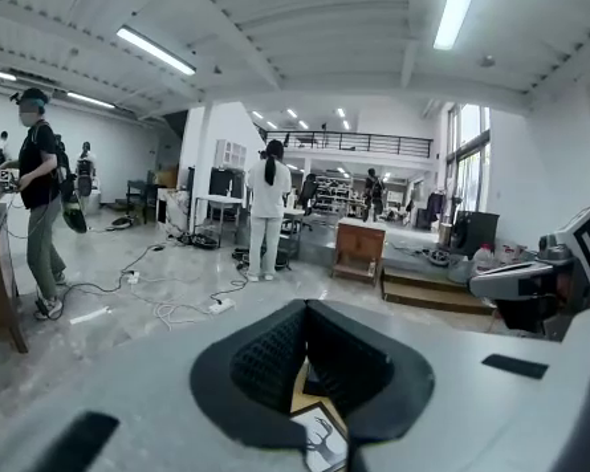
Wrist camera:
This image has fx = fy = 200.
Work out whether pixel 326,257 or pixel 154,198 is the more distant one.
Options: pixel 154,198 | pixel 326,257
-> pixel 154,198
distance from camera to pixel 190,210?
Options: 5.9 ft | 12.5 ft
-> 12.5 ft
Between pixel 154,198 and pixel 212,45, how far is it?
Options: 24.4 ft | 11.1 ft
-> 11.1 ft
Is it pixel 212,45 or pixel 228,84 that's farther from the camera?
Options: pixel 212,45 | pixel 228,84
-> pixel 228,84
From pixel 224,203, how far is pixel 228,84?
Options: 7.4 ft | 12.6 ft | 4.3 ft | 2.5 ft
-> 7.4 ft
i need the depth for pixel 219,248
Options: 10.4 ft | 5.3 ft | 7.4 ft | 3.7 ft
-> 10.4 ft
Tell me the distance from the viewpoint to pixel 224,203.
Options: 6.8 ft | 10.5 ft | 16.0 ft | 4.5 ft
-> 10.5 ft
